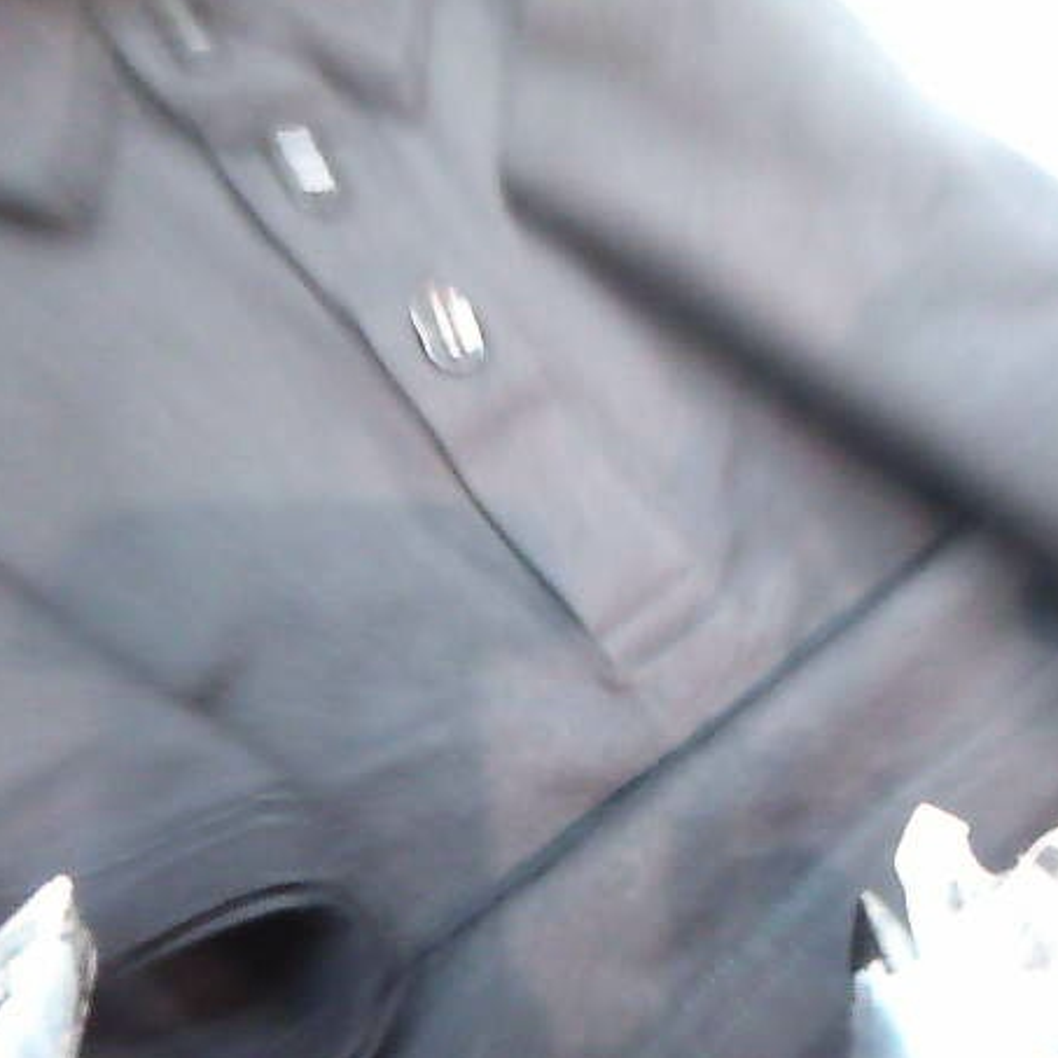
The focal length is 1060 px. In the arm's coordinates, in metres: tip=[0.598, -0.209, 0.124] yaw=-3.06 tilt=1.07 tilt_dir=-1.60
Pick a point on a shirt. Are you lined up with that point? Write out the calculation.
Shirt: pixel (384, 559)
Where the gripper would land if it went straight down: (406, 1025)
Offset right in the picture ≈ -0.011 m
Offset up in the picture ≈ 0.068 m
Picture right, in the arm's axes = (cos(yaw), sin(yaw)) = (cos(-3.06), sin(-3.06)) = (-0.997, -0.082)
Picture up, in the arm's axes = (-sin(yaw), cos(yaw)) = (0.082, -0.997)
Move = offset right · picture right + offset up · picture up = -0.011 · (-0.997, -0.082) + 0.068 · (0.082, -0.997) = (0.017, -0.067) m
Target = tip + move = (0.598, -0.209) + (0.017, -0.067) = (0.615, -0.276) m
Distance to move = √(0.017² + (-0.067)²) = 0.069 m
Lined up (within 0.02 m)? 0.069 ≥ 0.02, so no
